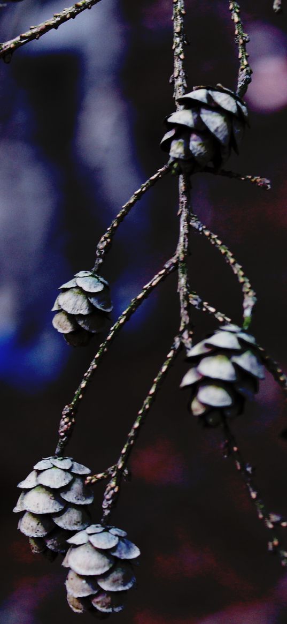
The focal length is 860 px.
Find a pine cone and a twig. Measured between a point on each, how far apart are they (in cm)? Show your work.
Pine cone: pixel (223, 374), depth ≈ 14.3 cm
Twig: pixel (102, 348), depth ≈ 17.0 cm
Offset across the image ≈ 2.1 cm
Depth offset = 17.0 - 14.3 = 2.7 cm
Total distance = sqrt(offset across the image^2 + depth offset^2) = sqrt(2.1^2 + 2.7^2) = 3.4 cm
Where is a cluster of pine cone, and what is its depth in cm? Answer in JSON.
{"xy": [76, 535], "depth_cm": 16.6}
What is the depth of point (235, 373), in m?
0.143
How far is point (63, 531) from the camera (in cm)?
17.3
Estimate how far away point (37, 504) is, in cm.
17.2
